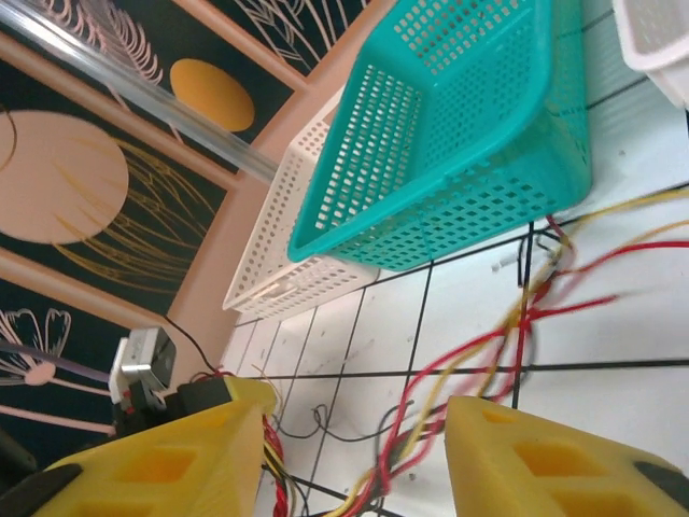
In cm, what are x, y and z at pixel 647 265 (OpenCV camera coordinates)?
(16.3, 0.1, 22.6)

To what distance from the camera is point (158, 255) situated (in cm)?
82.3

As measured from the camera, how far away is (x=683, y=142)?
0.793ft

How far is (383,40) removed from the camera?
0.521 metres

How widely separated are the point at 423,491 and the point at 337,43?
644 millimetres

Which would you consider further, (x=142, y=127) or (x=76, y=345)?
(x=142, y=127)

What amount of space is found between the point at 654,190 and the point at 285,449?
1.279 ft

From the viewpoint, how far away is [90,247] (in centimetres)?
76.0

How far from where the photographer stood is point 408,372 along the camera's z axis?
0.342m

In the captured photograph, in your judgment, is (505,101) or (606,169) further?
(505,101)

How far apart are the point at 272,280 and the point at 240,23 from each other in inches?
18.78

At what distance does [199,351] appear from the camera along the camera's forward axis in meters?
0.801

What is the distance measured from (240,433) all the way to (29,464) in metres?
0.257

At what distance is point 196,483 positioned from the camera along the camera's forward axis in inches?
2.37

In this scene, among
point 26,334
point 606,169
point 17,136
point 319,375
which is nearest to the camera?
point 606,169

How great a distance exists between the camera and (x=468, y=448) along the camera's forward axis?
0.252ft

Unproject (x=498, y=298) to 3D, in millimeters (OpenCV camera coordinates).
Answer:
(110, 25, 301)

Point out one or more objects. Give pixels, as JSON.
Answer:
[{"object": "cables", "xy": [517, 323]}]
